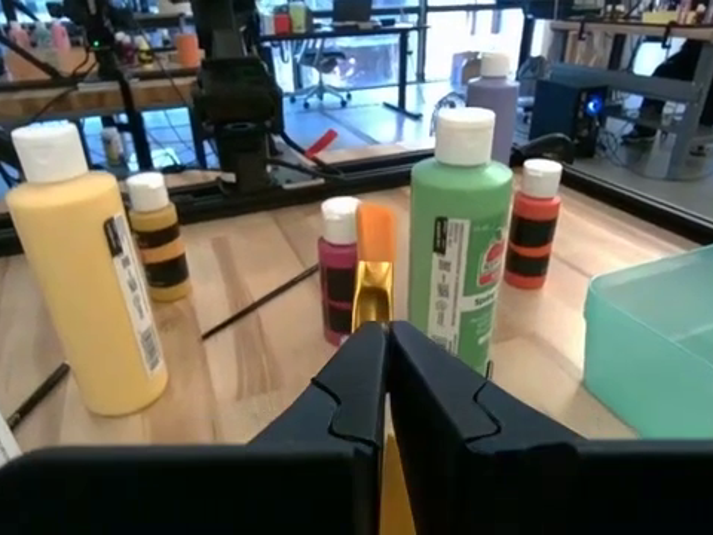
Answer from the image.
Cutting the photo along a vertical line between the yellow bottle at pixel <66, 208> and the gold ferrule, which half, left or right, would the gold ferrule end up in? right
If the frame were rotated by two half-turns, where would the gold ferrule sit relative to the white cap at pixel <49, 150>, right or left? right
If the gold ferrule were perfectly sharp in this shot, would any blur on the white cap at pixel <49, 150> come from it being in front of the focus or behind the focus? behind the focus
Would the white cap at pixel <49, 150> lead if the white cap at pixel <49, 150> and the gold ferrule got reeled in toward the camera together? no
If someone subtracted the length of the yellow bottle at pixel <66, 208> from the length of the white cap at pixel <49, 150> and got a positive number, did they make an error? yes
